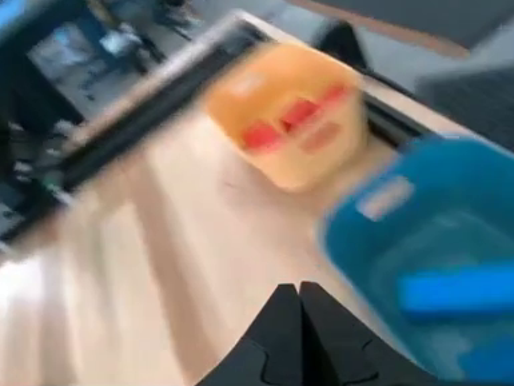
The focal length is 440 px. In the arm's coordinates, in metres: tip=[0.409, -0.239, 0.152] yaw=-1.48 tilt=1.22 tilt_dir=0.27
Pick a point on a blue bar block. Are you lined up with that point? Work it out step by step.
Blue bar block: pixel (505, 287)
Going straight down, the gripper lands: below the image
Error right in the image ~ 0.069 m
Error up in the image ~ 0.077 m
Image right, in the arm's axes = (cos(yaw), sin(yaw)) = (cos(-1.48), sin(-1.48)) = (0.091, -0.996)
Image up, in the arm's axes = (-sin(yaw), cos(yaw)) = (0.996, 0.091)
Move = error right * image right + error up * image up = 0.069 * (0.091, -0.996) + 0.077 * (0.996, 0.091) = (0.083, -0.062) m
Target = tip + move = (0.409, -0.239) + (0.083, -0.062) = (0.492, -0.301) m
Length of the move = sqrt(0.083**2 + (-0.062)**2) = 0.104 m
Lined up (within 0.02 m)? 0.104 >= 0.02, so no
